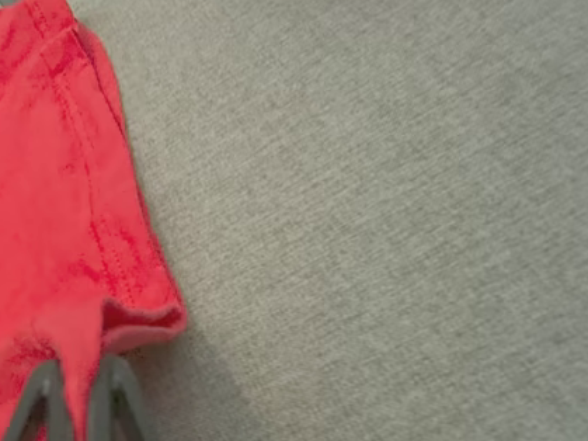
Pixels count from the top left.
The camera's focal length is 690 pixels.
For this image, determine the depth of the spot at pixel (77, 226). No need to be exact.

21 cm

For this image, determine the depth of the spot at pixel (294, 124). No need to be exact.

23 cm

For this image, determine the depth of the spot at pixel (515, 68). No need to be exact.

21 cm

